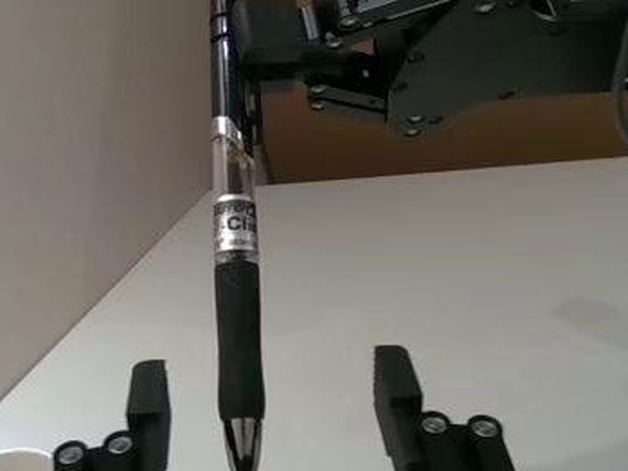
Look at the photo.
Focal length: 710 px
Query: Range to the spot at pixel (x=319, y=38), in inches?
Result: 8.3 inches
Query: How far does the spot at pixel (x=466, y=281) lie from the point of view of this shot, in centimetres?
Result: 61.9 centimetres
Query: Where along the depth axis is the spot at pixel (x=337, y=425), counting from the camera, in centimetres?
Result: 48.2 centimetres
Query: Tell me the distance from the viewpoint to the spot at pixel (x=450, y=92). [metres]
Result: 0.233 metres
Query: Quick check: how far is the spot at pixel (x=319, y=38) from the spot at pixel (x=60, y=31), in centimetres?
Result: 51.5 centimetres
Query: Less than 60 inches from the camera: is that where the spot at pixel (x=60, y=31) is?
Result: Yes
